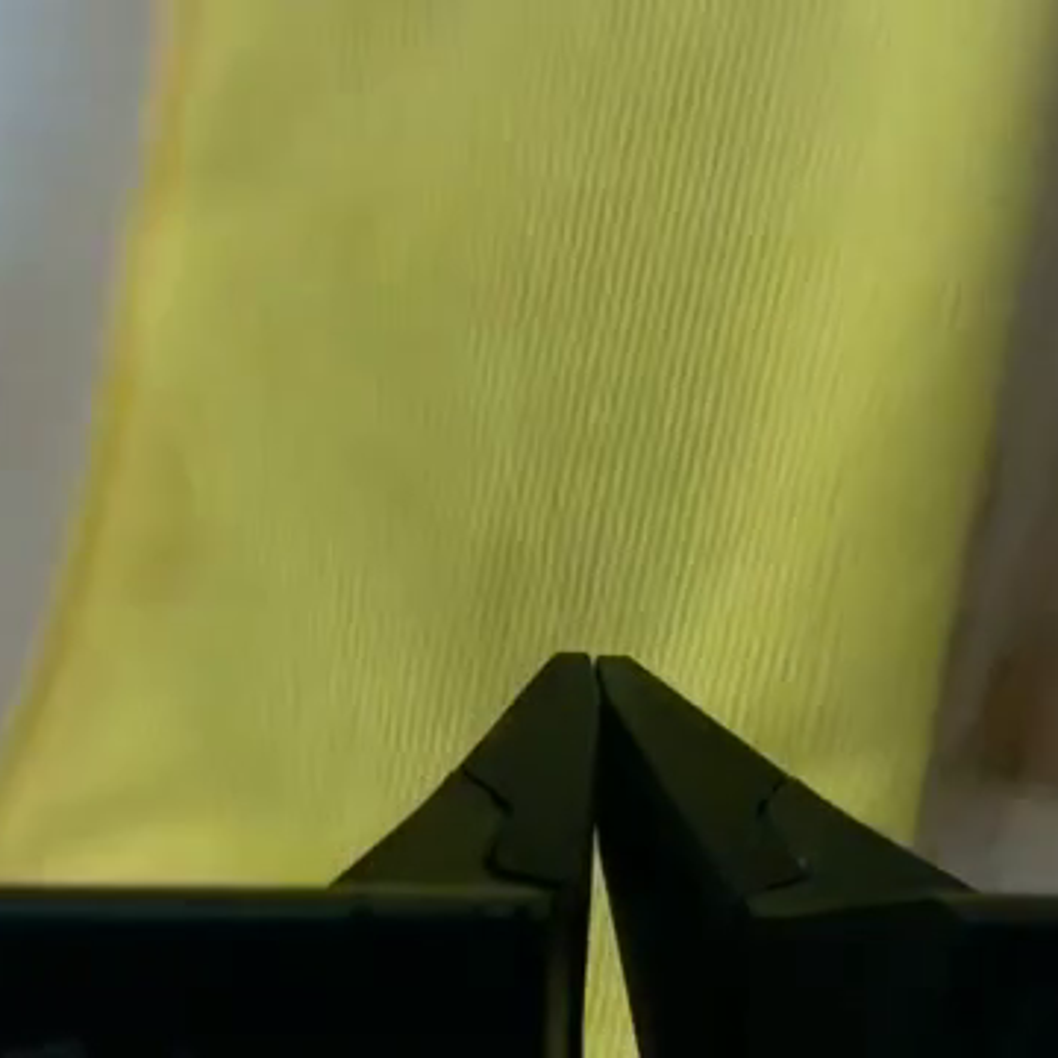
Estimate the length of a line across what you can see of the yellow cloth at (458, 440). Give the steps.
Actual span ≈ 15.2 cm
Edges: (98, 440), (985, 440)
Span in pixels = 985 - 98 = 887 px
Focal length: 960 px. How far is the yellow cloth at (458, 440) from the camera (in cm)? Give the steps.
Distance = focal length * actual span / span in pixels = 960 * 15.2 / 887 = 16.5 cm
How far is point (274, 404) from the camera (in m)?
0.17
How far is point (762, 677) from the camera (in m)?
0.15
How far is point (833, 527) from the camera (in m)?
0.15
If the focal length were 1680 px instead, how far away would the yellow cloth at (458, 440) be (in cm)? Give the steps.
Distance = focal length * actual span / span in pixels = 1680 * 15.2 / 887 = 28.8 cm
